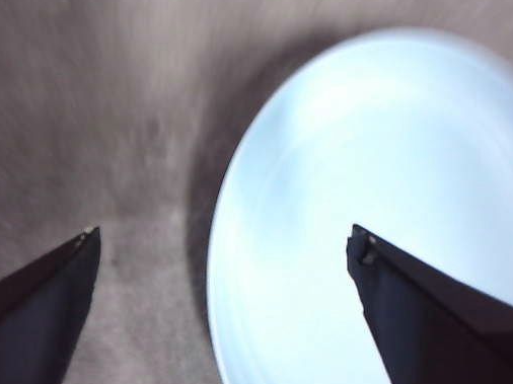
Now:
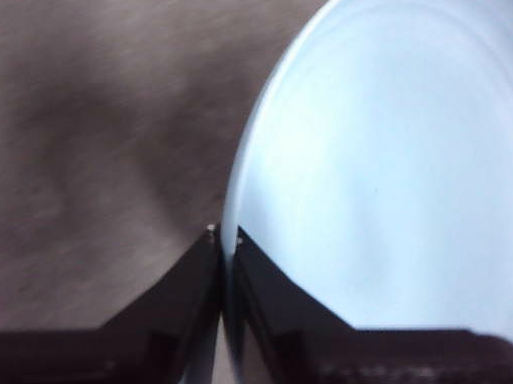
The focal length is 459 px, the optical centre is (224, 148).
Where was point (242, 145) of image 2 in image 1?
moved
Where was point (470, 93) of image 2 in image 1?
out of view
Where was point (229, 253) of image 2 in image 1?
on the gripper
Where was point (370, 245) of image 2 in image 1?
out of view
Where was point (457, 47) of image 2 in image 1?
out of view
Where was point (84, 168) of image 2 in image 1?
[207, 108]
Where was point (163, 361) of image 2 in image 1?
on the gripper
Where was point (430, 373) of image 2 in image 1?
on the gripper
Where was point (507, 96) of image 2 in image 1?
out of view
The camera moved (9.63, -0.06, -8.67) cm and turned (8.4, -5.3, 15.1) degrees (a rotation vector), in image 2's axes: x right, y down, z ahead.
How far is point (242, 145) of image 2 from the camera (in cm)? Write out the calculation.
Match in image 1: it moved, so can't triangulate
Depth ~ 12.1 cm
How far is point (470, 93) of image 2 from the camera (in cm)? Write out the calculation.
Match in image 1: out of view, so can't triangulate
Depth ~ 20.3 cm
